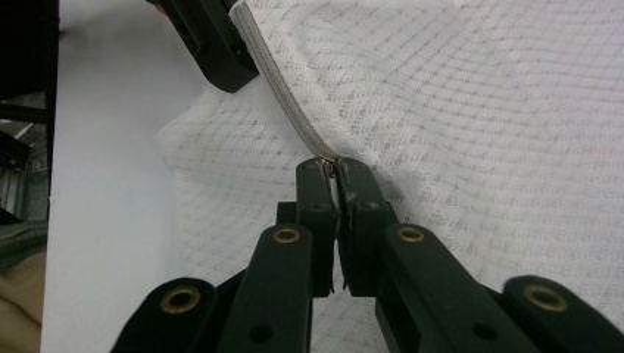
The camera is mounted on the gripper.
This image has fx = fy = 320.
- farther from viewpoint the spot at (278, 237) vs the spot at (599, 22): The spot at (599, 22)
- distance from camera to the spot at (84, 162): 17.8 cm
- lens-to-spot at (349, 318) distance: 10.5 cm
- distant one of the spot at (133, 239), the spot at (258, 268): The spot at (133, 239)
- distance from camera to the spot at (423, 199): 9.7 cm
